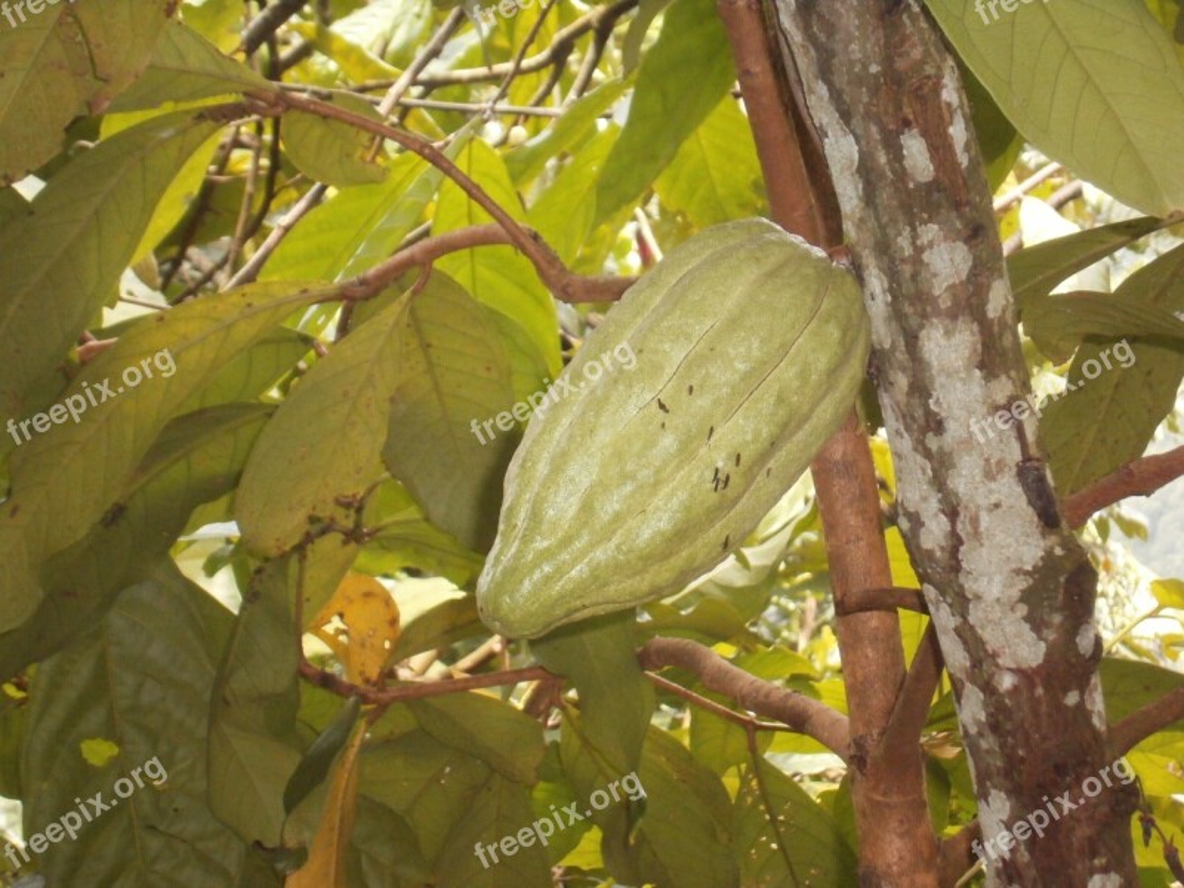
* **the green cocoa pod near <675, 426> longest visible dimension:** 0.17 meters
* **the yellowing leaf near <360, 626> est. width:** 0.04 meters
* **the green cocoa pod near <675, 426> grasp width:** 0.08 meters
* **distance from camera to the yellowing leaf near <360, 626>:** 0.93 meters
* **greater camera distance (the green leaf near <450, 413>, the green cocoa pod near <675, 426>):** the green leaf
